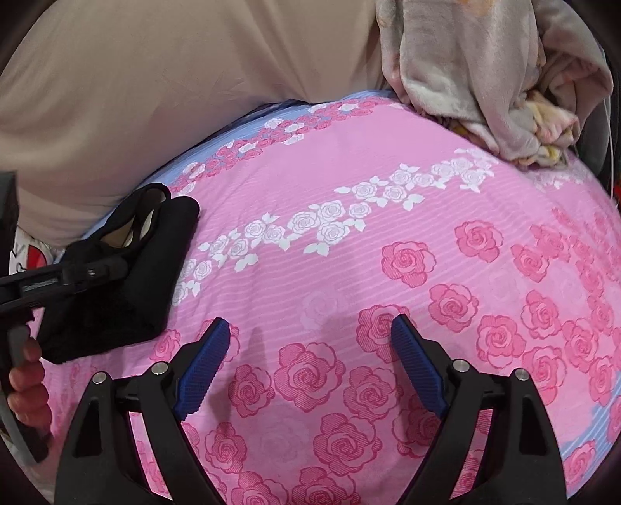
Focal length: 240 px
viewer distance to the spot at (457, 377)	6 cm.
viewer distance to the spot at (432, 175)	21 cm.
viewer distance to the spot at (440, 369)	7 cm.
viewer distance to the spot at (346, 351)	13 cm.
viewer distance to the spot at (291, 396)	12 cm.
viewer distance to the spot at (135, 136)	36 cm.
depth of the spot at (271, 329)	15 cm.
